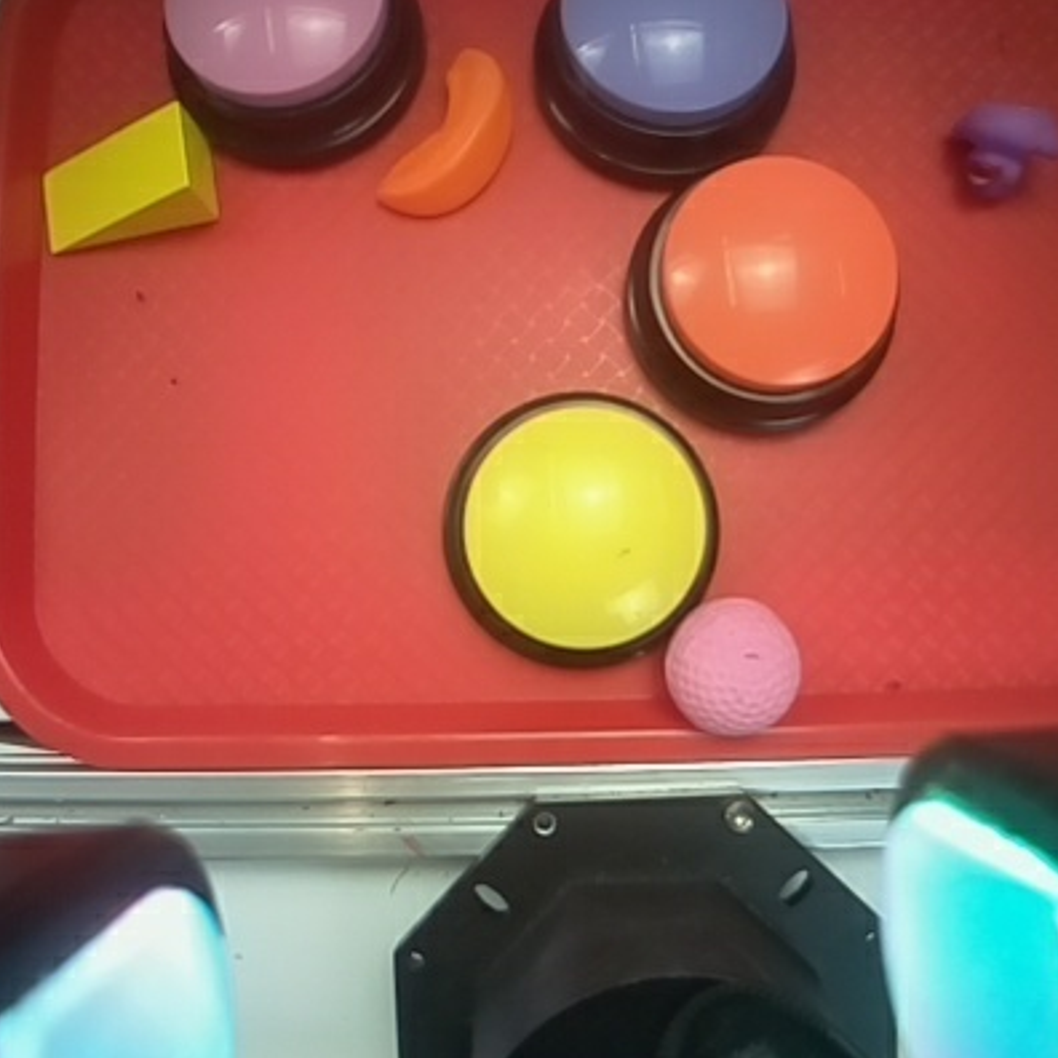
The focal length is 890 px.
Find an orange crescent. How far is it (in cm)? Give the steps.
Location: (452, 140)
Endpoints: (415, 218), (502, 70)
Span in pixels = sqrt((502 - 415)^2 + (218 - 70)^2) = 172 px
True span: about 5.5 cm
Distance = focal length * true span / span in pixels = 890 * 5.5 / 172 = 28.5 cm
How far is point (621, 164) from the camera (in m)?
0.284
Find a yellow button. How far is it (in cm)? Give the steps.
Location: (583, 527)
Endpoints: (484, 625), (676, 433)
Span in pixels = sqrt((676 - 484)^2 + (625 - 433)^2) = 272 px
True span: about 8.3 cm
Distance = focal length * true span / span in pixels = 890 * 8.3 / 272 = 27.2 cm
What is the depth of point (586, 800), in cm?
27.9
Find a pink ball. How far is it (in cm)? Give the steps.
Location: (730, 663)
Endpoints: (684, 619), (782, 717)
Span in pixels = sqrt((782 - 684)^2 + (717 - 619)^2) = 139 px
True span: about 4.2 cm
Distance = focal length * true span / span in pixels = 890 * 4.2 / 139 = 26.9 cm
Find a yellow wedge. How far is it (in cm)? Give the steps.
Location: (126, 180)
Endpoints: (115, 132), (138, 240)
Span in pixels = sqrt((138 - 115)^2 + (240 - 132)^2) = 110 px
True span: about 3.4 cm
Distance = focal length * true span / span in pixels = 890 * 3.4 / 110 = 27.5 cm
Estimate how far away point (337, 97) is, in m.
0.266
